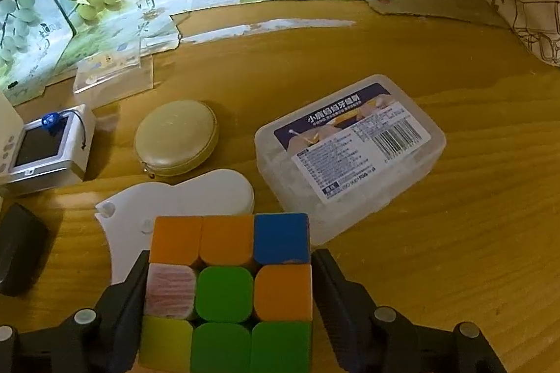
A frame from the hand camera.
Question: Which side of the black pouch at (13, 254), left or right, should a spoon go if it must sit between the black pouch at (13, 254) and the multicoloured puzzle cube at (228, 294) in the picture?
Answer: right

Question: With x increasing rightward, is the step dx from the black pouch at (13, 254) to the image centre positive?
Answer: yes

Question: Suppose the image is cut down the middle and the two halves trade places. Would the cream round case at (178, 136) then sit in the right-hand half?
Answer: yes

